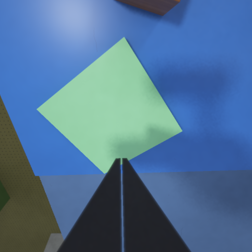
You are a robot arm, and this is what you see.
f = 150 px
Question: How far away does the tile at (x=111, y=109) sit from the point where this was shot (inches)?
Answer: About 5.8in.

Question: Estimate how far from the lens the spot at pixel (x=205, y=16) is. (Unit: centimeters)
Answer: That's 11.8cm.

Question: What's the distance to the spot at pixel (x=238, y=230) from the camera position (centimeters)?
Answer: Estimated at 26.7cm.

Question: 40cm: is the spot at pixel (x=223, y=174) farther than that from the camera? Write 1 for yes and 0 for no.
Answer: 0

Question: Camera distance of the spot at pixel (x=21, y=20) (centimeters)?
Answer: 11.7cm.

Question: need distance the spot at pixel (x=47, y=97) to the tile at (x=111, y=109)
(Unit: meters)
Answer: They're about 0.067m apart.

